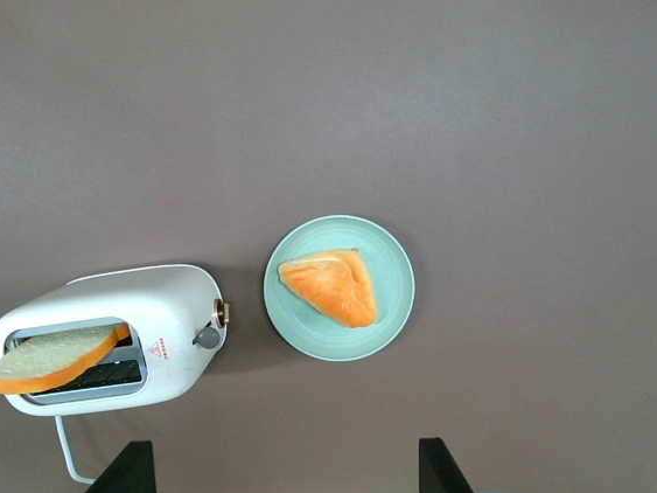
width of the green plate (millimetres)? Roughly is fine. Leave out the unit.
203
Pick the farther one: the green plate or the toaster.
green plate
